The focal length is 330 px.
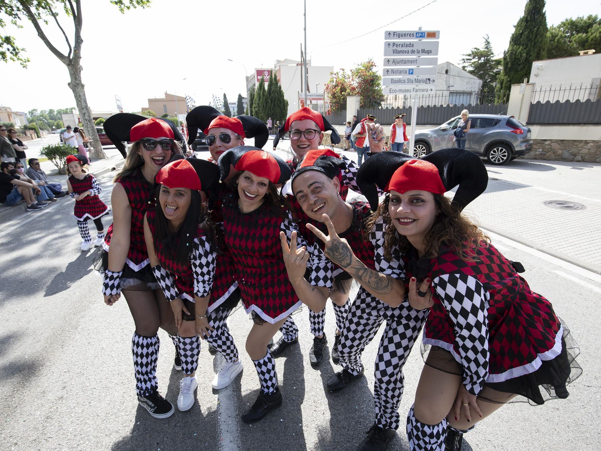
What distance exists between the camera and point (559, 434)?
6.71ft

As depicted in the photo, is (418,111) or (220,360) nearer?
(220,360)

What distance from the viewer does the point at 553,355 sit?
1475 mm

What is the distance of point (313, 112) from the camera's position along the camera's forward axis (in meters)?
3.21

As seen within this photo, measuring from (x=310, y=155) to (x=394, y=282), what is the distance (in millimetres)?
987

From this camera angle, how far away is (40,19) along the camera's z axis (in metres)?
12.5

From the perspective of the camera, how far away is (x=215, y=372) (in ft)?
9.05

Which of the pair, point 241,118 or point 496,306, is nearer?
point 496,306

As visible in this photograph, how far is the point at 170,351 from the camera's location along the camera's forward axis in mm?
3001

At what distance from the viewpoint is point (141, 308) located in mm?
2263

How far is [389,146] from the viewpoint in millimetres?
12003

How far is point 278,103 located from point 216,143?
3641 cm

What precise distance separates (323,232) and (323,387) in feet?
4.10

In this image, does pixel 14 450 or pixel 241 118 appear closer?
pixel 14 450

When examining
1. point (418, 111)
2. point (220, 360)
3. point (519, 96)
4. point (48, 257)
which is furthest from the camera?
point (418, 111)

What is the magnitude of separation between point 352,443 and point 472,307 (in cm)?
128

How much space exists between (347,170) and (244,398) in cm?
194

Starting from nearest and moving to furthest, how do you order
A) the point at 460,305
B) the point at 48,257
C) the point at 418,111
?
the point at 460,305 < the point at 48,257 < the point at 418,111

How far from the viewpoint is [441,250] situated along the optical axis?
157 cm

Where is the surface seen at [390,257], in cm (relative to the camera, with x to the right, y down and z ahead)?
(51, 18, 187)

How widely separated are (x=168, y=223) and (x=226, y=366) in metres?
1.28

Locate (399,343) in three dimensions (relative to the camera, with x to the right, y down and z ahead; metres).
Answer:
(0.58, 0.69, 1.91)

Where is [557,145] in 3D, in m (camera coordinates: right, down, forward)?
(9.40, -2.94, 12.08)
